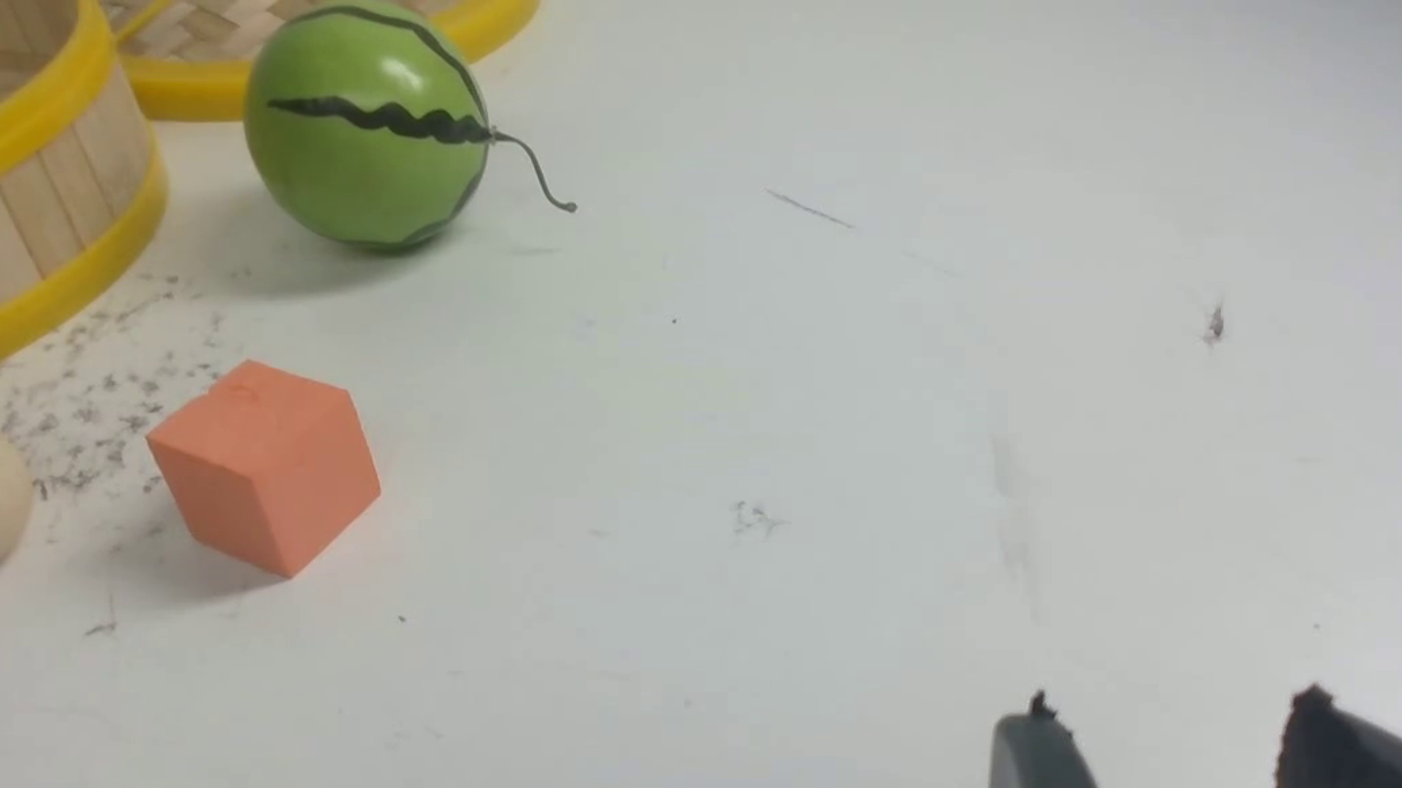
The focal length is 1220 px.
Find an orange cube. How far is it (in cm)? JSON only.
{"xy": [262, 457], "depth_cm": 29.2}
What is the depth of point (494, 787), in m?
0.261
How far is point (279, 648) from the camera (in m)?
0.295
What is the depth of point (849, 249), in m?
0.398
